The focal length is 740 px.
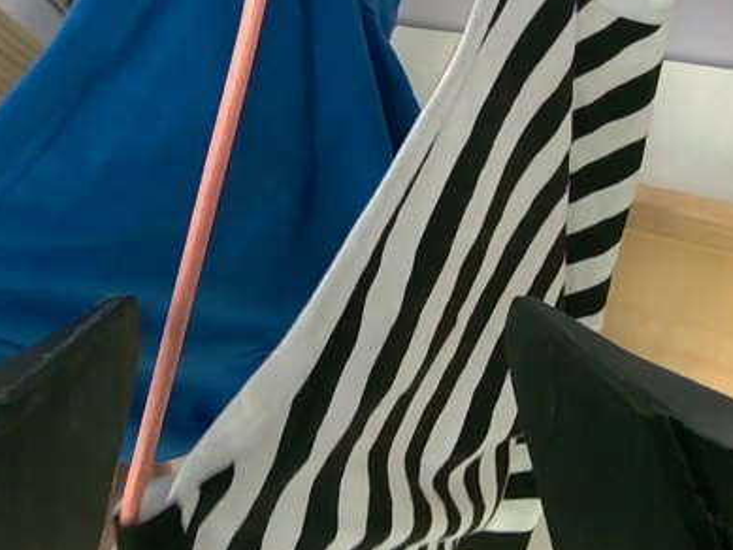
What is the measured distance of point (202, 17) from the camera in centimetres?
26.1

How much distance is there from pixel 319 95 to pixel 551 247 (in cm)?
13.4

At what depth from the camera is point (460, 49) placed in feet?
0.787

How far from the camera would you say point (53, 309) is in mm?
274

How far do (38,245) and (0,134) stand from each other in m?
0.043

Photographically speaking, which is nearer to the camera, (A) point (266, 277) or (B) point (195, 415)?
(A) point (266, 277)

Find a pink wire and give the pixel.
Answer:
(234, 89)

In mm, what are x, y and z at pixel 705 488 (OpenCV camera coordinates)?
(33, 21, 75)

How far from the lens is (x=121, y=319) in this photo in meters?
0.136

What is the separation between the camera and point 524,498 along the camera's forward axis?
47.6 centimetres

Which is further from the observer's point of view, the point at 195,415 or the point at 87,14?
the point at 195,415

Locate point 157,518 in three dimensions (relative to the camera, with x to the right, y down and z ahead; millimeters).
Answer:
(-49, 56, 173)

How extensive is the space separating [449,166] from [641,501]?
0.183 metres

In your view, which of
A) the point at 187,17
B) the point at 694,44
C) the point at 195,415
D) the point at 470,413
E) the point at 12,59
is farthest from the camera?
the point at 694,44

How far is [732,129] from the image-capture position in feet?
1.962

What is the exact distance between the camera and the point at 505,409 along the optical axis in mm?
372

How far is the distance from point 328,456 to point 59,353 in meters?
0.142

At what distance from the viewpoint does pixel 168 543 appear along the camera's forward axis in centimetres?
17.7
